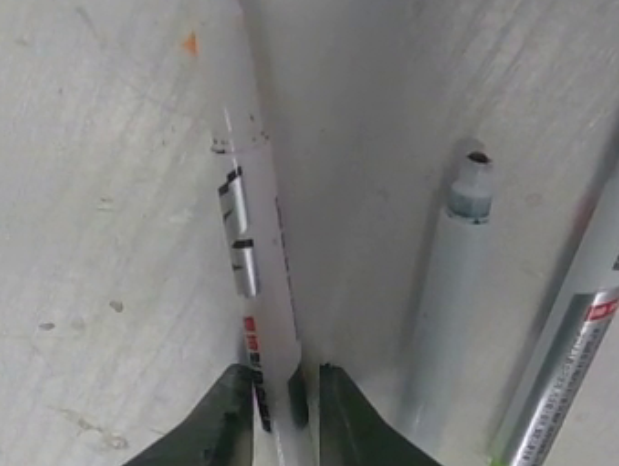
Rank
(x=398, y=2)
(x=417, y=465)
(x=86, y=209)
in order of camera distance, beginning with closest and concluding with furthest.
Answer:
(x=417, y=465) < (x=398, y=2) < (x=86, y=209)

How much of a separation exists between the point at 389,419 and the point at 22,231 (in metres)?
0.09

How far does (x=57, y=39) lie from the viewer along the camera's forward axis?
4.62 inches

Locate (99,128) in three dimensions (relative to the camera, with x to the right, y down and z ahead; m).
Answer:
(-0.036, -0.018, 0.124)

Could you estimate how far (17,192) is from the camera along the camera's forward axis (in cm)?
13.1

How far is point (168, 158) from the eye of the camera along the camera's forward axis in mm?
126

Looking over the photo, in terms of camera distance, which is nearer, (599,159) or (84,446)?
(599,159)

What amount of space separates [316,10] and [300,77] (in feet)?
0.04

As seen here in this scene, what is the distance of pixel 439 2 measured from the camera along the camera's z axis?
11.1cm

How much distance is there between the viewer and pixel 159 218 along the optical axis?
13.2 centimetres

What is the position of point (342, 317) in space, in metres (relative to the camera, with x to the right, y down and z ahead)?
(0.006, 0.017, 0.140)

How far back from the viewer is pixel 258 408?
0.499 ft

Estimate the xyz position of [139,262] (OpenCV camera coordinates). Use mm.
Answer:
(-33, 6, 137)

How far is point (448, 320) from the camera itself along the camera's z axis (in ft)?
0.44

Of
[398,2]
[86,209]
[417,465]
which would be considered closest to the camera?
[417,465]

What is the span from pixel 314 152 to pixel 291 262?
0.89 inches

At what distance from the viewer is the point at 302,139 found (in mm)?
123

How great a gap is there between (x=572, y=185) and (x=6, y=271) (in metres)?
0.11

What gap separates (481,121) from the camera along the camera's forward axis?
0.12 metres

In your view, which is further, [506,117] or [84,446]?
[84,446]

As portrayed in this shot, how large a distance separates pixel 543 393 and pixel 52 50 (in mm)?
109

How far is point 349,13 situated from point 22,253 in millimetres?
77

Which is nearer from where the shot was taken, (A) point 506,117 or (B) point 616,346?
(A) point 506,117
